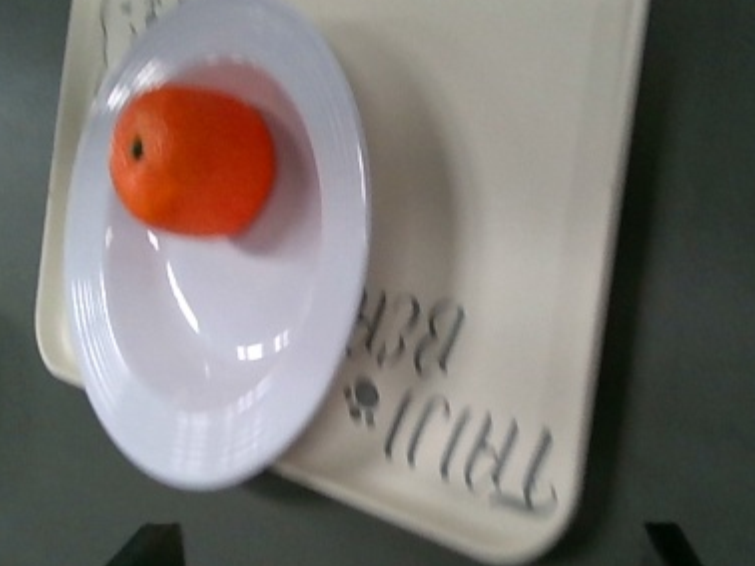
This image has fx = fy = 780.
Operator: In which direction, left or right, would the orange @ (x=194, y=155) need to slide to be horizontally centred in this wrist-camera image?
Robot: right
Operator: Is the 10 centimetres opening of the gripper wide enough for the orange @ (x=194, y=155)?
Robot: Yes.
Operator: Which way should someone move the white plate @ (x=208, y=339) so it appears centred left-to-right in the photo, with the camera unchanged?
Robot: right
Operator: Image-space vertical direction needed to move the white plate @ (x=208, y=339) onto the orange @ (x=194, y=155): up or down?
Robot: up
